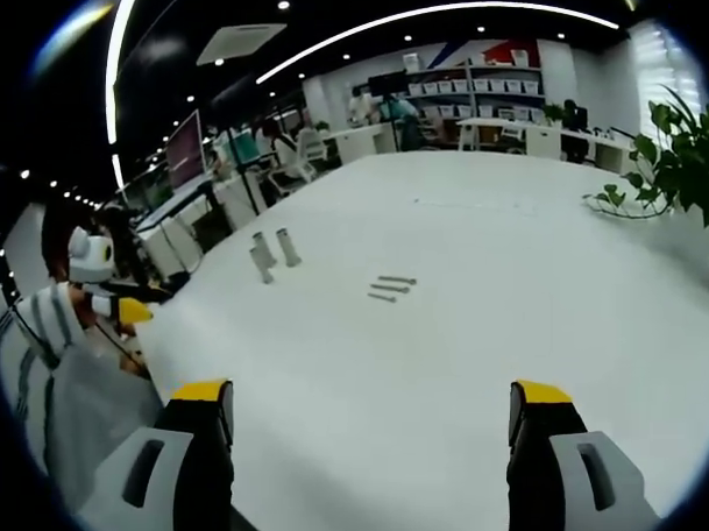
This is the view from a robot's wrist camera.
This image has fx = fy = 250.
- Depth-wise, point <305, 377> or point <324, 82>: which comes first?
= point <305, 377>
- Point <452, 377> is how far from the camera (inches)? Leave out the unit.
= 7.5
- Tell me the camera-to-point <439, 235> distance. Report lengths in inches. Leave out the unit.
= 15.2
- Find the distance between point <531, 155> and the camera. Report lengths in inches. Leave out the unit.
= 77.7
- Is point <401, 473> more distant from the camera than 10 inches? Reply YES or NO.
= NO
